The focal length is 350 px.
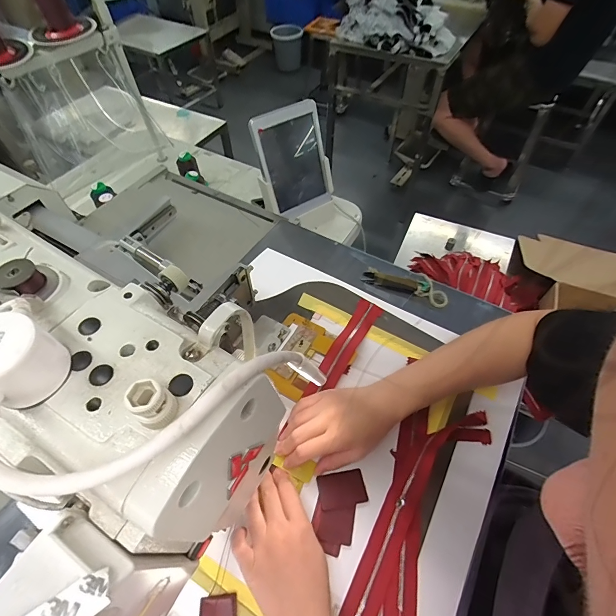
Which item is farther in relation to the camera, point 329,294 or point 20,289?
point 329,294

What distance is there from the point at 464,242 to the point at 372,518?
82.6cm

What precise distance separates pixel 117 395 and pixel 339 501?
29.0 cm

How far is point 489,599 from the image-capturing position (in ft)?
1.251

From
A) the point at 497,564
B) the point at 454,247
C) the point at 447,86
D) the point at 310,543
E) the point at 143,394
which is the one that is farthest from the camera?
the point at 447,86

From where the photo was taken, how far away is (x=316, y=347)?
48.7 cm

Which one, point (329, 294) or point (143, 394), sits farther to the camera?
point (329, 294)

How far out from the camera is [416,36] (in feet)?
4.647

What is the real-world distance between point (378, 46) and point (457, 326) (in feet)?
4.760

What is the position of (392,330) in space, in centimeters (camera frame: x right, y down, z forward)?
(12.3, 3.3, 51.1)

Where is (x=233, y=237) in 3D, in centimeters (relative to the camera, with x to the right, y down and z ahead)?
(-14.0, -13.2, 65.2)

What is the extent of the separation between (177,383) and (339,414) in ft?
0.730

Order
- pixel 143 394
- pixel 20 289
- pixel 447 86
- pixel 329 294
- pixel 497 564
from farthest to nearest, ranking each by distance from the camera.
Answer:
1. pixel 447 86
2. pixel 329 294
3. pixel 497 564
4. pixel 20 289
5. pixel 143 394

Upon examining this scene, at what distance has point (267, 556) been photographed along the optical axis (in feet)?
1.041

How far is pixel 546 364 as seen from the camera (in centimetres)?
50.7

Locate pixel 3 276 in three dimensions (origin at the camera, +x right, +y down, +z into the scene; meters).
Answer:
(-0.185, -0.019, 0.213)

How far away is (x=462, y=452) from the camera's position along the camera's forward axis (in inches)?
16.43

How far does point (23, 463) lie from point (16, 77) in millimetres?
829

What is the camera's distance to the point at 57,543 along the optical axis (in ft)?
0.518

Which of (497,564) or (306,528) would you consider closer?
(306,528)

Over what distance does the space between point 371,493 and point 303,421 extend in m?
0.110

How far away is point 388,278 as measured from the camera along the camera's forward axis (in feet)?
1.845

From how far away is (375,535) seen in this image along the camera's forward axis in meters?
0.366
